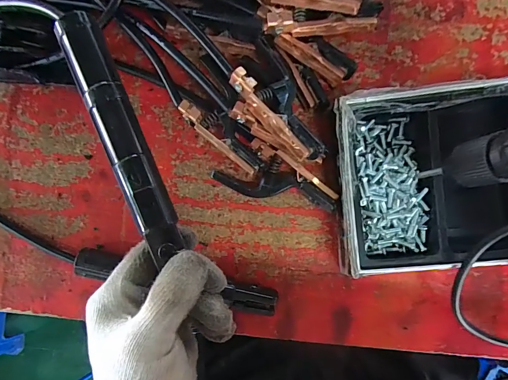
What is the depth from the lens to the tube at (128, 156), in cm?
23.2
